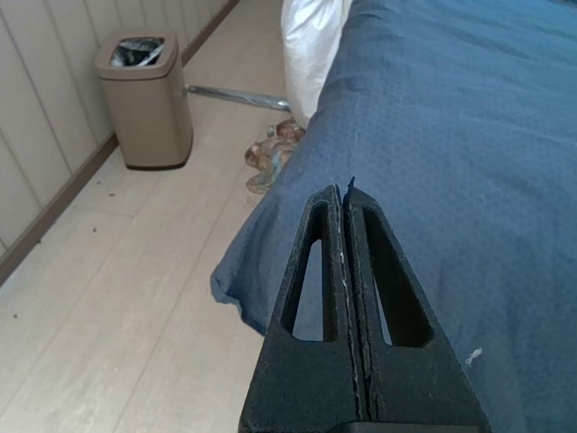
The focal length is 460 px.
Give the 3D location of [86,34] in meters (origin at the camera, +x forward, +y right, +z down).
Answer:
(1.272, -0.550, -0.493)

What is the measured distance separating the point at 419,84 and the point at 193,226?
3.425 ft

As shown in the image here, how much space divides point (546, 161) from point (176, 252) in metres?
1.08

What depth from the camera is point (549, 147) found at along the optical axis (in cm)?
31.0

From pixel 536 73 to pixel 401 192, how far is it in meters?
0.15

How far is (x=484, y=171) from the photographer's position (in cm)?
31.1

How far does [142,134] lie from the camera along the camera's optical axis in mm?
1384

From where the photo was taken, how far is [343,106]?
0.34 meters

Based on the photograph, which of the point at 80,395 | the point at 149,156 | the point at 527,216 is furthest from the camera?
the point at 149,156

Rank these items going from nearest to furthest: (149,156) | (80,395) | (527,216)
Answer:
(527,216) < (80,395) < (149,156)

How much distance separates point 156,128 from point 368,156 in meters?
1.15

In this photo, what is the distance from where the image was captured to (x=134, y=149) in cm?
143.1

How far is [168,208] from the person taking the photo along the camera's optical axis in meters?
1.35

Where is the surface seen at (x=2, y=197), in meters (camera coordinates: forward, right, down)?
(1.140, -0.696, -0.045)

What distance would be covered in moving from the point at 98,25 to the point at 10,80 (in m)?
0.34

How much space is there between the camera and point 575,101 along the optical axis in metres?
0.34

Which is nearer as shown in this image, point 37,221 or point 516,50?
point 516,50

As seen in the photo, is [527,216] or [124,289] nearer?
[527,216]

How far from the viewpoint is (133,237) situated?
4.264ft

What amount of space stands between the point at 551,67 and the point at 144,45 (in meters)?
1.22

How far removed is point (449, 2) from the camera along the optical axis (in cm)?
42.6

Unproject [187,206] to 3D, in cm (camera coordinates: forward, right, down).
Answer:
(136.1, -29.5, -2.9)

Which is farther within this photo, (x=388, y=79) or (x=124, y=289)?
(x=124, y=289)
